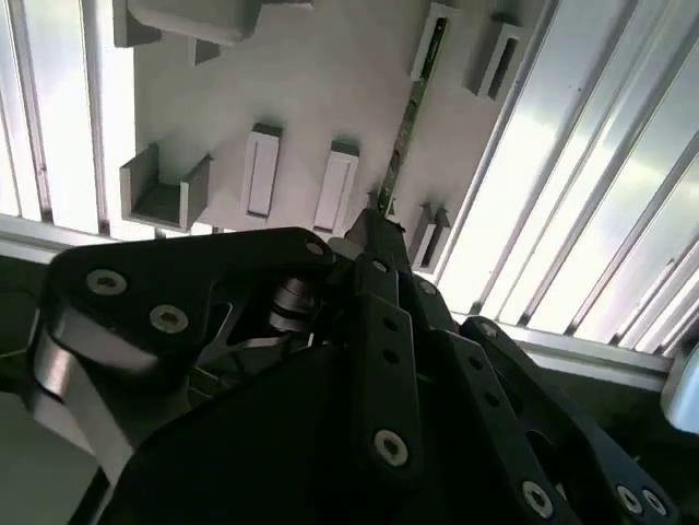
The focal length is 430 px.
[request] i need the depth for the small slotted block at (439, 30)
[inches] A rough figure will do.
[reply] Its depth is about 8in.
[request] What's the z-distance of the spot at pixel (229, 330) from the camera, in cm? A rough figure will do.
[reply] Close to 10cm.
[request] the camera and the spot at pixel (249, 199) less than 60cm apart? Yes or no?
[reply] Yes.
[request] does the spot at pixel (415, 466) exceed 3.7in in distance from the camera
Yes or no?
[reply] No.
